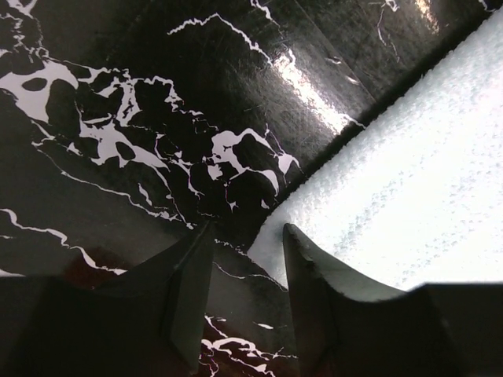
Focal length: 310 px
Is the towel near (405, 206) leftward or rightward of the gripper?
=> right
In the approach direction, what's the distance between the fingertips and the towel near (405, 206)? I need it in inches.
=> 0.6 inches
